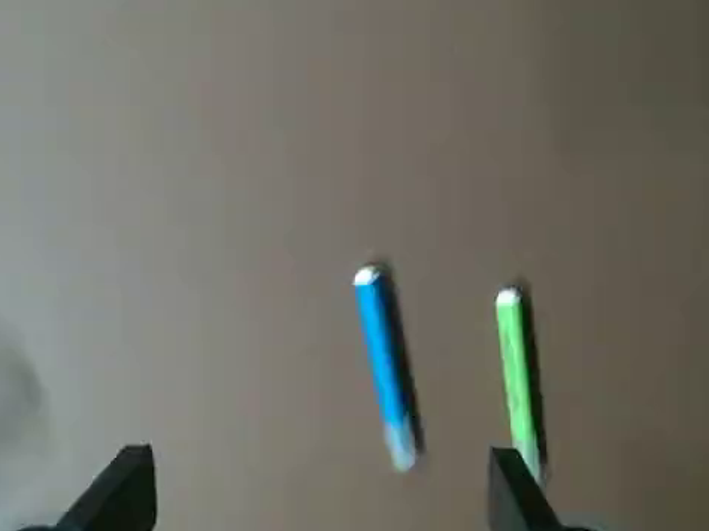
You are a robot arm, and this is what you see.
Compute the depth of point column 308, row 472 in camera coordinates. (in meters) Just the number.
0.384
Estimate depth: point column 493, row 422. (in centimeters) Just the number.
38.9
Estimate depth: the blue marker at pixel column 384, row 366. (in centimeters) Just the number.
36.8
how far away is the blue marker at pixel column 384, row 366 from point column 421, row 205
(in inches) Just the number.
4.1
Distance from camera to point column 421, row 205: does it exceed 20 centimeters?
yep
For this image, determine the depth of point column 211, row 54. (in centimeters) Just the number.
32.9
